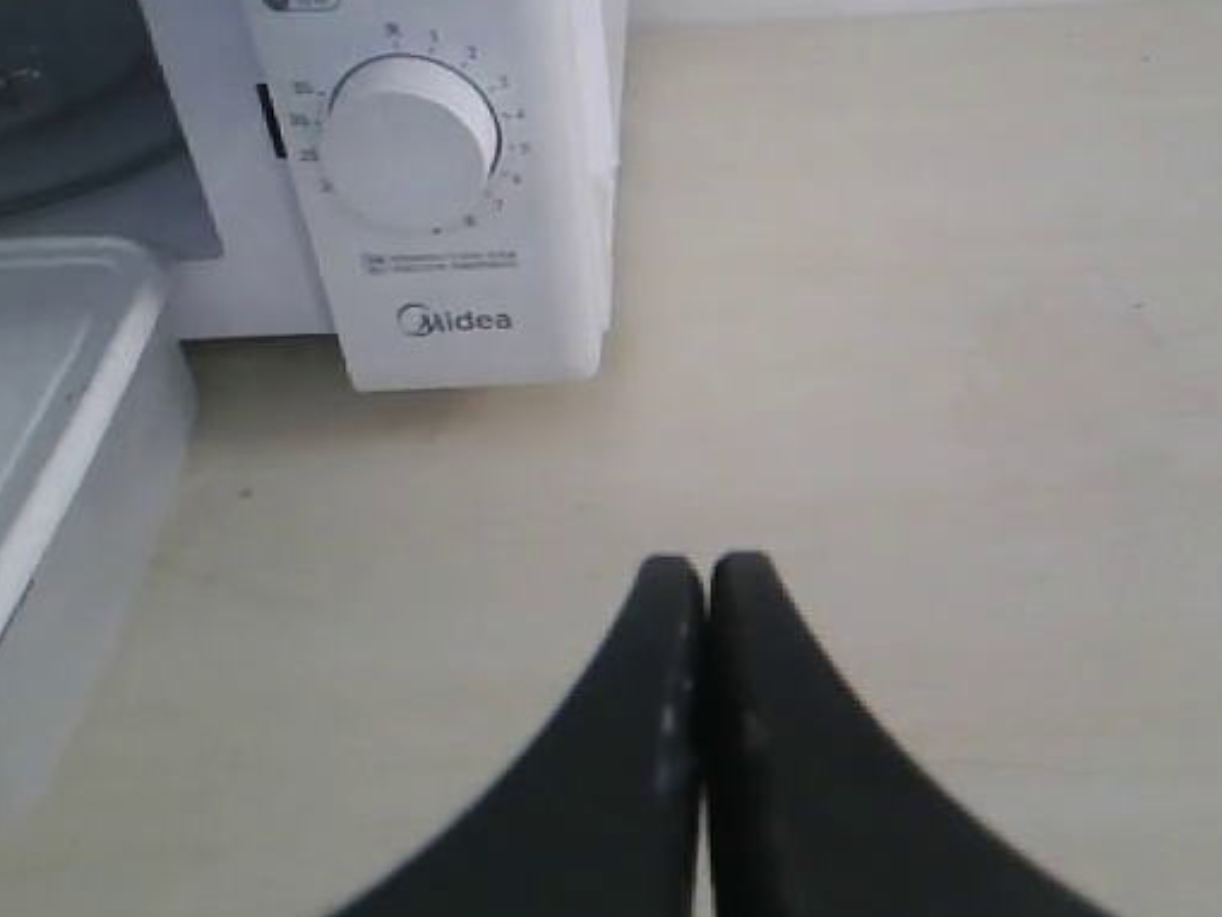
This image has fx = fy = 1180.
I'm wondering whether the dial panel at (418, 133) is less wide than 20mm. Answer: no
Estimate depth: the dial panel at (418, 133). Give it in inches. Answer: 12.4in
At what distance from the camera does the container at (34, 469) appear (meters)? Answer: 0.294m
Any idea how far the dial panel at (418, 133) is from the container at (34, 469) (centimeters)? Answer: 12.5cm
